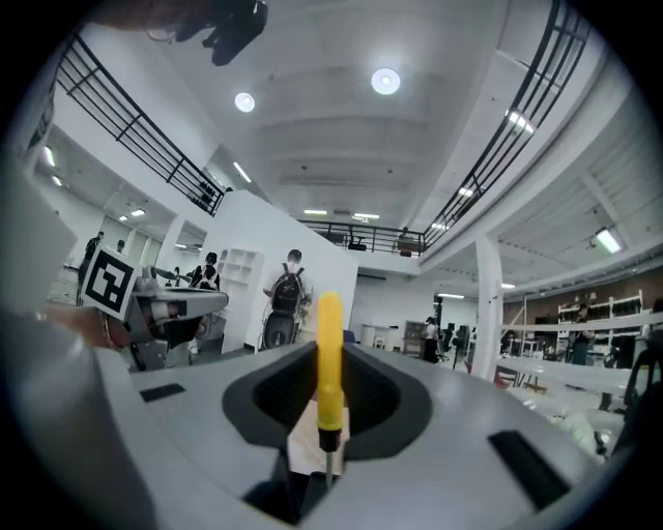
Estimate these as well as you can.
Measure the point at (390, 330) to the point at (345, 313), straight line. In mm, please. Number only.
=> 3009
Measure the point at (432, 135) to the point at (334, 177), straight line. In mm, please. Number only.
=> 3915
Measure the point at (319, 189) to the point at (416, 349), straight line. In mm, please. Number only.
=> 7550
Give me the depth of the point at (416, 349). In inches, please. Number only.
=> 181.3
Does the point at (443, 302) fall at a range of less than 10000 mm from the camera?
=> yes
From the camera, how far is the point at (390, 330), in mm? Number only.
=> 4807
